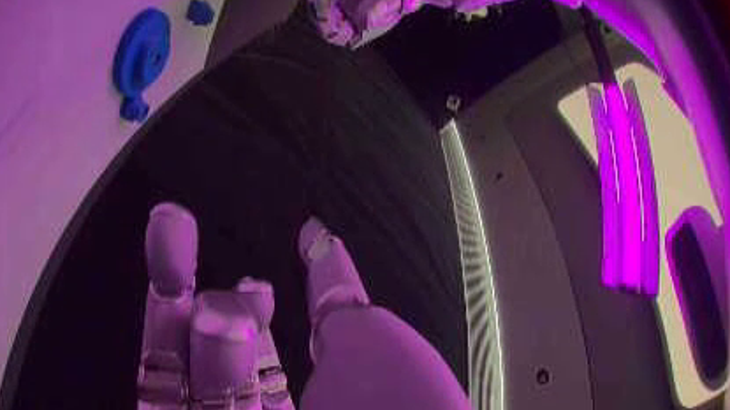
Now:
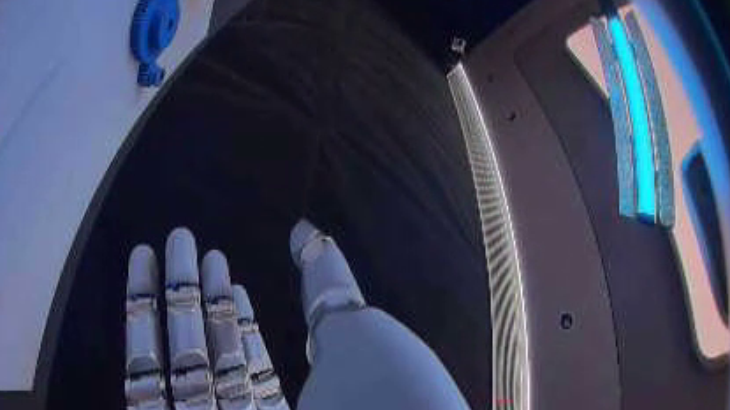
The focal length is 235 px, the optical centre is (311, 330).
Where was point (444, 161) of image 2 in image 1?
[430, 214]
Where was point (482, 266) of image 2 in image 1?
[462, 320]
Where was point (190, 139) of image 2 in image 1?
[181, 166]
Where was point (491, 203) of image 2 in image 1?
[473, 256]
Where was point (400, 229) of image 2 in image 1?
[382, 281]
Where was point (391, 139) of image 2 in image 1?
[380, 190]
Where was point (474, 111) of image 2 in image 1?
[462, 168]
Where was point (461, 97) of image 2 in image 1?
[451, 153]
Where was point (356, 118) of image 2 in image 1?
[347, 165]
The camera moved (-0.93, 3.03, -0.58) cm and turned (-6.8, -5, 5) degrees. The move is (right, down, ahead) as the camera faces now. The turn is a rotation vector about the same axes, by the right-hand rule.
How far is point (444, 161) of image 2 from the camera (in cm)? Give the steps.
Same point in image 1: (430, 214)
Lens distortion: too large to triangulate
Estimated depth ~ 117.0 cm
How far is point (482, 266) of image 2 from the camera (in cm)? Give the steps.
Same point in image 1: (462, 320)
Lens distortion: too large to triangulate
Estimated depth ~ 117.4 cm
